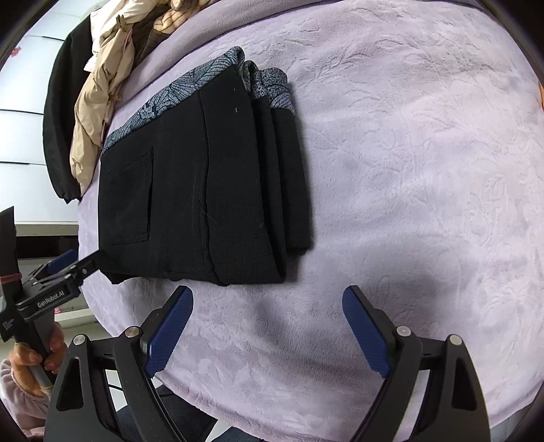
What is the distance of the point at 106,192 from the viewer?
21.3 centimetres

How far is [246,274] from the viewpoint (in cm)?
13.2

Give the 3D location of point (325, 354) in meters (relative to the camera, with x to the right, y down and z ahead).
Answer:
(0.046, 0.097, 0.141)

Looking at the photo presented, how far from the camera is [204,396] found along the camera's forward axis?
19.8cm

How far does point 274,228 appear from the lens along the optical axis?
0.133 metres

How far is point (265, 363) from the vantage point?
167 mm

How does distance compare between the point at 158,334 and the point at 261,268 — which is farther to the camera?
the point at 261,268

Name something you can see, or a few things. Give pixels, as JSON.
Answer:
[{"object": "pale pink sleeve", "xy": [17, 401]}]

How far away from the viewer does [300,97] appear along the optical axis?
0.161 metres

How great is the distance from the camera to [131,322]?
292mm

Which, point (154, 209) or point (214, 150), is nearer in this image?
point (214, 150)

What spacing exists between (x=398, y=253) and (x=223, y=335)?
0.175m

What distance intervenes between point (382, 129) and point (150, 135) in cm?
21.3

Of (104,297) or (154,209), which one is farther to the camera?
(104,297)

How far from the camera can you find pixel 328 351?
140mm

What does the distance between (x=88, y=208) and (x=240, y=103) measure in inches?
22.37

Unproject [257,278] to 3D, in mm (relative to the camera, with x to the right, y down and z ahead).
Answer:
(-7, 30, 132)

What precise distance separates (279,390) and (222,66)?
28.5 centimetres
